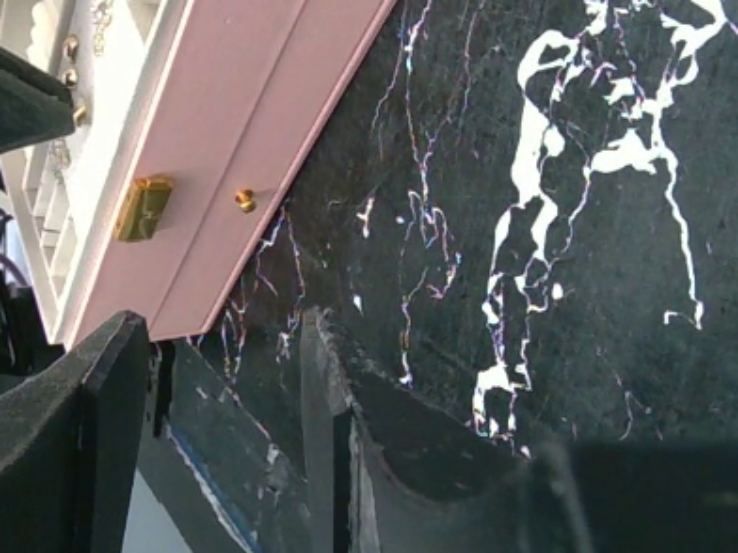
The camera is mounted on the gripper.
true distance pixel column 17, row 300 to pixel column 251, row 173	10.2 inches.
depth to pixel column 354, row 128	12.3 inches.
3D dist pixel column 298, row 463 to pixel column 288, row 426	0.7 inches.
more distant: pixel column 298, row 463 or pixel column 648, row 405	Pixel column 298, row 463.
estimated 3D distance, pixel column 648, row 405 to pixel column 354, row 128	5.8 inches.
greater camera distance (pixel column 288, row 426, pixel column 251, row 173)	Pixel column 288, row 426.
pixel column 17, row 300 depth from viewpoint	20.0 inches.
depth of pixel column 727, row 403	8.3 inches.
